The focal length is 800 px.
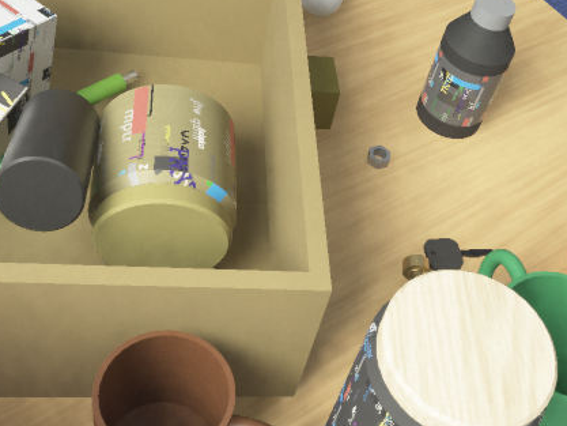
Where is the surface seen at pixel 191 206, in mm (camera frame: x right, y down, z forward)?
(-52, -4, 455)

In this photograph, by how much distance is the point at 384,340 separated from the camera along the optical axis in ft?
1.144

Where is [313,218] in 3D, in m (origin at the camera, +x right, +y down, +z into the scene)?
(0.016, 0.003, 0.417)

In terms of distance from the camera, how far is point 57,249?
521 mm

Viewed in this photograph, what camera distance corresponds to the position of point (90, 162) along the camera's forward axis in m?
0.456

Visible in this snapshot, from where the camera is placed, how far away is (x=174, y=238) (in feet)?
1.568

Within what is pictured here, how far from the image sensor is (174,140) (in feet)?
1.553

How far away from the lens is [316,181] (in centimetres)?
43.2

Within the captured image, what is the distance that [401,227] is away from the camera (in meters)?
0.577

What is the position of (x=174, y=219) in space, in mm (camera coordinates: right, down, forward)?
(-62, 4, 463)

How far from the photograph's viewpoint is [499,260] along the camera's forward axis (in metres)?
0.484

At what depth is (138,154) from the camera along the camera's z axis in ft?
1.531

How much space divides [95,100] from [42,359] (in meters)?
0.230

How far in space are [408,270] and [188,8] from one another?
258mm
